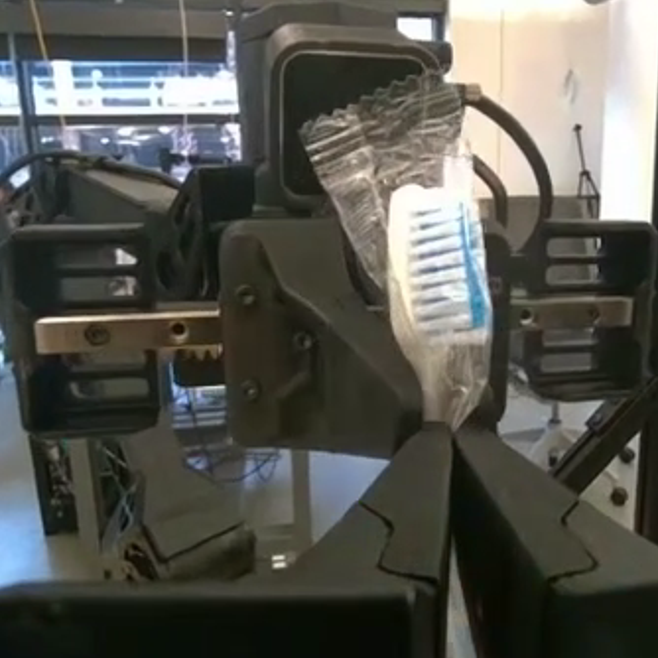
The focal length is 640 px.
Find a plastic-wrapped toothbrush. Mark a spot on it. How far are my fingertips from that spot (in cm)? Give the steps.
Where the fingertips would meet: at (453, 436), depth ≈ 11.0 cm
Plastic-wrapped toothbrush: at (436, 257), depth ≈ 12.3 cm
Forward = object depth - fingertip depth = 12.3 - 11.0 = 1.3 cm
Right of the fingertips ≈ -0.2 cm
Down from the fingertips ≈ -3.2 cm
Total distance = sqrt(forward^2 + right^2 + down^2) = sqrt(1.3^2 + (-0.2)^2 + (-3.2)^2) = 3.5 cm
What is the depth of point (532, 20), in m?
4.25
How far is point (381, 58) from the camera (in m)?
0.18
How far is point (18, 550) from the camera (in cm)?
219.3
